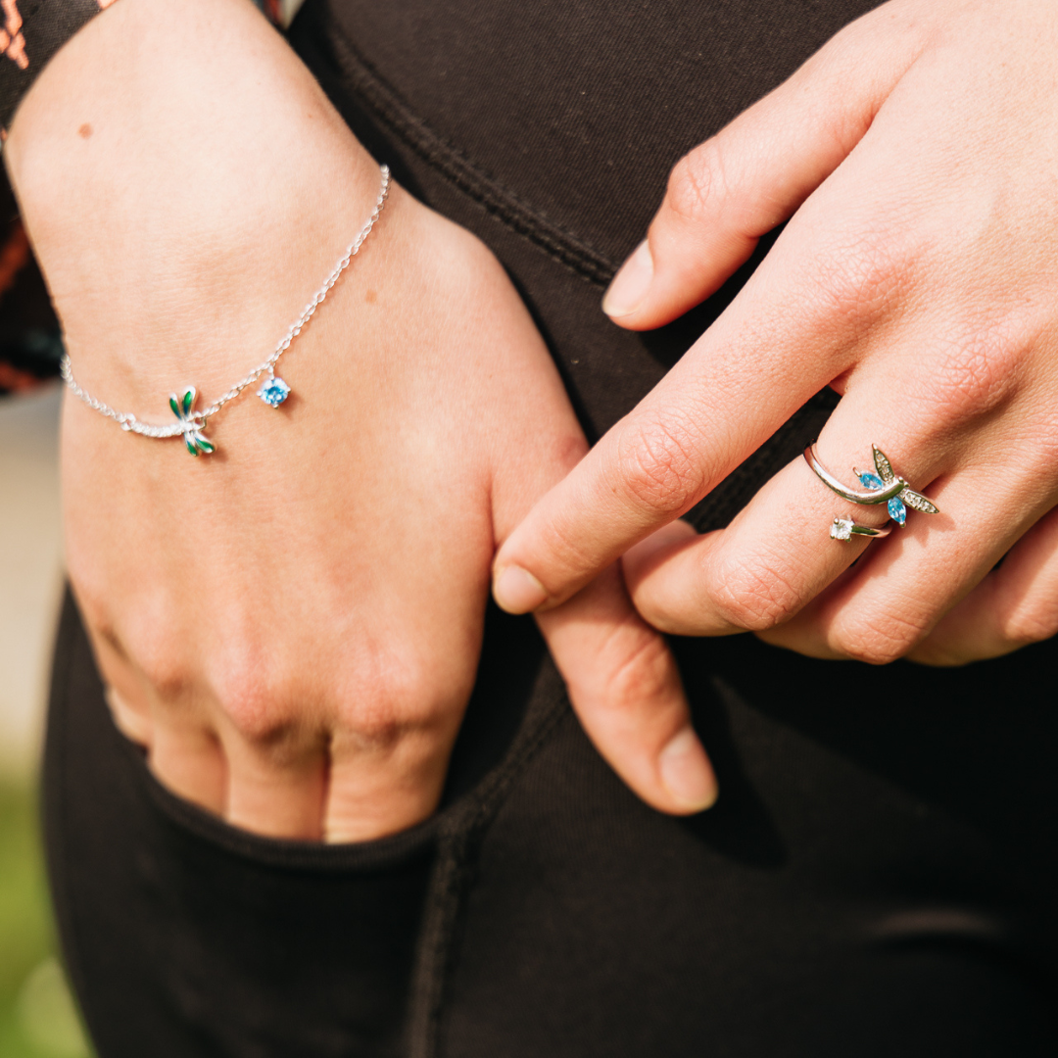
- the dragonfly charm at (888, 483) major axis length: 0.014 m
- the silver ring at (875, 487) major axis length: 0.023 m
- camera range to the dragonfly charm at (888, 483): 0.185 m
